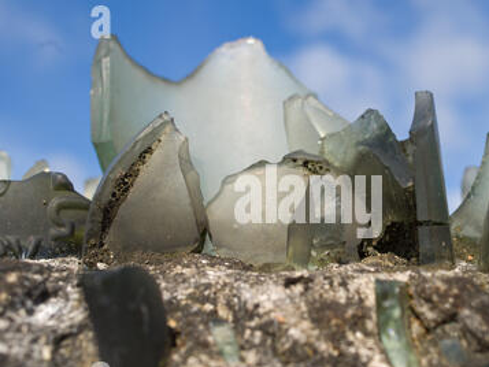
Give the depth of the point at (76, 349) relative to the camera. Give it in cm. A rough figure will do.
Approximately 17 centimeters.
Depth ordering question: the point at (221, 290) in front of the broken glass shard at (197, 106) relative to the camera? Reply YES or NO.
YES
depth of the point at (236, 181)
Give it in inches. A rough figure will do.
9 inches.
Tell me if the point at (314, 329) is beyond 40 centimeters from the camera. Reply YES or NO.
NO
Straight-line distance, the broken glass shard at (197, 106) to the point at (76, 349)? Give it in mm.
Around 125 millimeters.
